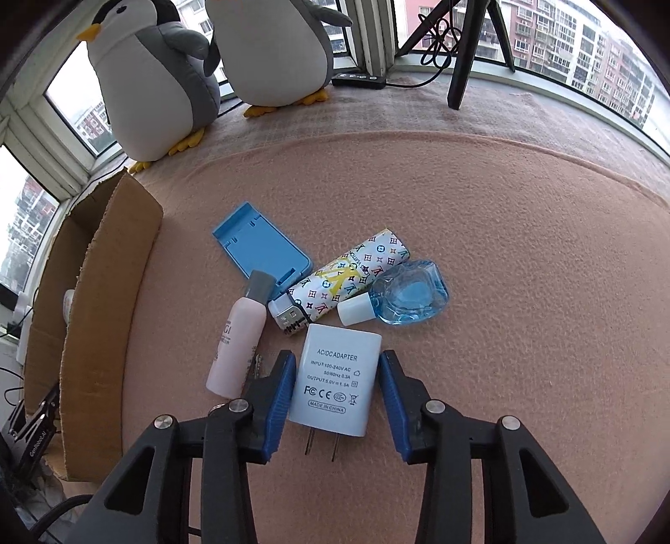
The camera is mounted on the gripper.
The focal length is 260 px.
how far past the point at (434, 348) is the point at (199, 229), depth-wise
6.2 centimetres
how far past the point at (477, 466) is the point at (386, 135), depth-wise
9.4 centimetres
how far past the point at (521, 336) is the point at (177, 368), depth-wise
2.8 centimetres
